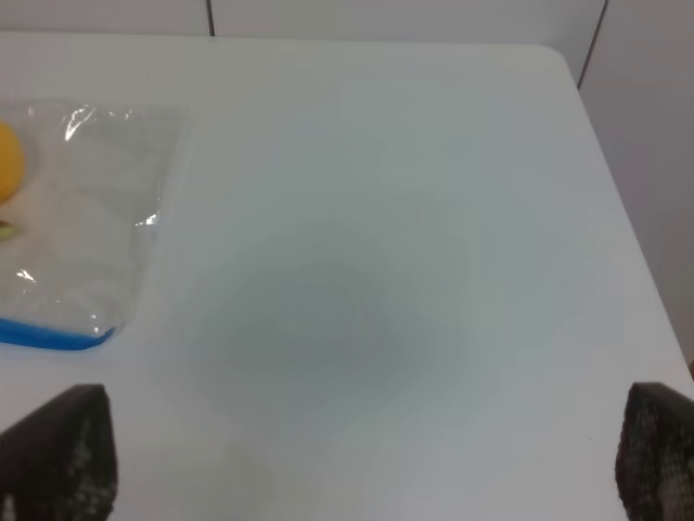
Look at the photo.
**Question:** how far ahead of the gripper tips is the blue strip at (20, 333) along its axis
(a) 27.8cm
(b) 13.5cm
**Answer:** (a)

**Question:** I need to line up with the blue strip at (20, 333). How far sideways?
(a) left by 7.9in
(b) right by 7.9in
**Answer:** (a)

